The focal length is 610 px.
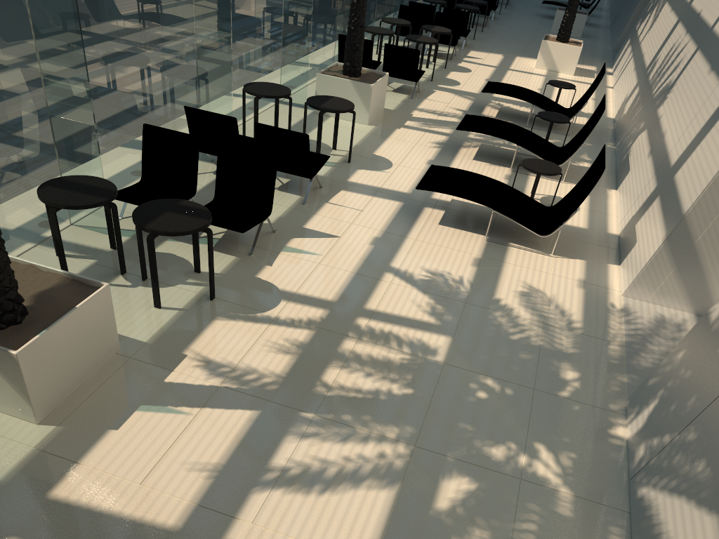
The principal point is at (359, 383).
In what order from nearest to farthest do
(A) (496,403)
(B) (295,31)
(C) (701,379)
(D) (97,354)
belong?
1. (C) (701,379)
2. (D) (97,354)
3. (A) (496,403)
4. (B) (295,31)

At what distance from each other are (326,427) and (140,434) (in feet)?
4.48

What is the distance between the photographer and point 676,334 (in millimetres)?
6415

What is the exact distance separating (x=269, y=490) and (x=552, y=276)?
4519mm

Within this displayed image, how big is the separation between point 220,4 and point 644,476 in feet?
23.9

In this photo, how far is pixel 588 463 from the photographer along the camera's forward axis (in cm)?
477

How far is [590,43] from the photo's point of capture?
19.5 meters

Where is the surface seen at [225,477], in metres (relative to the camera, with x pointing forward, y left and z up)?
(4.24, 0.93, -0.65)

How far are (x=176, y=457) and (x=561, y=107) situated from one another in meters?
10.9

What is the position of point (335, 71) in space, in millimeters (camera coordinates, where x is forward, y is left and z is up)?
(10628, 408, 5422)

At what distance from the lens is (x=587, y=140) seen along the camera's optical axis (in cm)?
1138

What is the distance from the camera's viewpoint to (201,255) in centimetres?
650

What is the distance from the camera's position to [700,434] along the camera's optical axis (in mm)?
4030

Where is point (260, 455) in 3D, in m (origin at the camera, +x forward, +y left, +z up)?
(4.43, 0.71, -0.52)

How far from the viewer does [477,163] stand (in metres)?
9.69

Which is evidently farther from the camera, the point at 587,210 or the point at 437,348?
the point at 587,210

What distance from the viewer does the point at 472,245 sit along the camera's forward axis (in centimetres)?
745

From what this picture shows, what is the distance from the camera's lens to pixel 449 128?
35.8ft

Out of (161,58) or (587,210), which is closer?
(161,58)

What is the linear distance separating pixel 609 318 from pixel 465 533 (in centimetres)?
351

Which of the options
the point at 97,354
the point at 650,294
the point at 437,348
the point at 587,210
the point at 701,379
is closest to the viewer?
the point at 701,379

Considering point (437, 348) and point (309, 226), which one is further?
point (309, 226)

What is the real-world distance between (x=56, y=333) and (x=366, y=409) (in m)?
2.35
